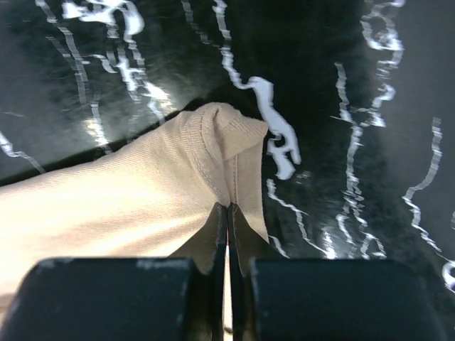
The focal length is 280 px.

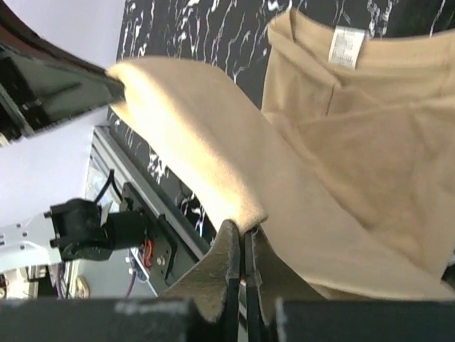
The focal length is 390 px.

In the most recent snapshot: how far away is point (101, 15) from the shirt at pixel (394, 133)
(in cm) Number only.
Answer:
64
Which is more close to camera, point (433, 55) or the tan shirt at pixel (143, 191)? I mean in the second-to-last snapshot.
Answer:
point (433, 55)
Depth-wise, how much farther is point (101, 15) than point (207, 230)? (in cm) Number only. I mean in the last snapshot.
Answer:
23
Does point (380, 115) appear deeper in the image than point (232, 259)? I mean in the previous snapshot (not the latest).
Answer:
yes
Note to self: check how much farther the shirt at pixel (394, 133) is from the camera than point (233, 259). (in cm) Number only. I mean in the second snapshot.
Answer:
20
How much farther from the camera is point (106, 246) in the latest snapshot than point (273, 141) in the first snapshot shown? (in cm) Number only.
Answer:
46
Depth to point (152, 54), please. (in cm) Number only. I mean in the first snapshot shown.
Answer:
12
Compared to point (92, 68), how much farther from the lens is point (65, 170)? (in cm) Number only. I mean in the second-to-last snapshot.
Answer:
3
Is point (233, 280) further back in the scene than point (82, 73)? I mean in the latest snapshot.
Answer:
no
